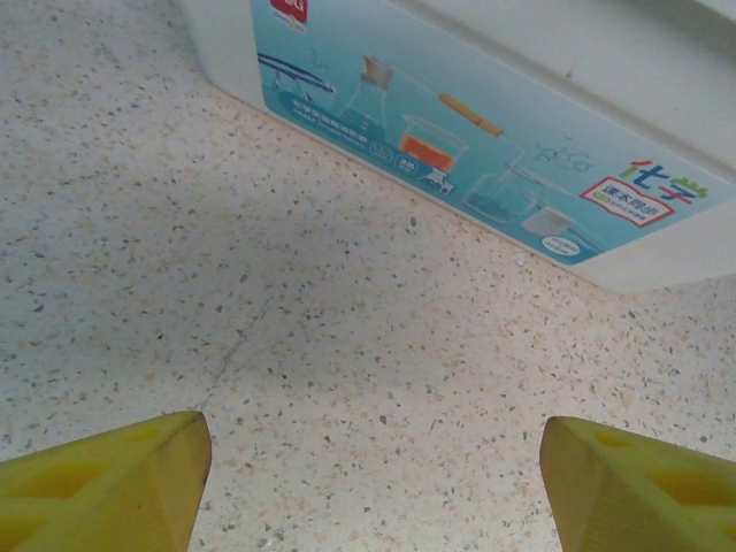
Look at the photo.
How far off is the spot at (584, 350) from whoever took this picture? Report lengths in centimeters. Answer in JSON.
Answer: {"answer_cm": 24.3}
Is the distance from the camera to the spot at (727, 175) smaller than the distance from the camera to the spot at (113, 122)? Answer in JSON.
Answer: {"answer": true}
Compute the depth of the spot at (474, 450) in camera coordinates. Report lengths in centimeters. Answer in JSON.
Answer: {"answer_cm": 21.7}
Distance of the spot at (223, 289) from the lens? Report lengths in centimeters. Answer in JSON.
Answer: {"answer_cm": 21.9}
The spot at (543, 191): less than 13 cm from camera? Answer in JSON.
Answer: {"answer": false}
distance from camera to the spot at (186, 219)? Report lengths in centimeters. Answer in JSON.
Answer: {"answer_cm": 22.6}
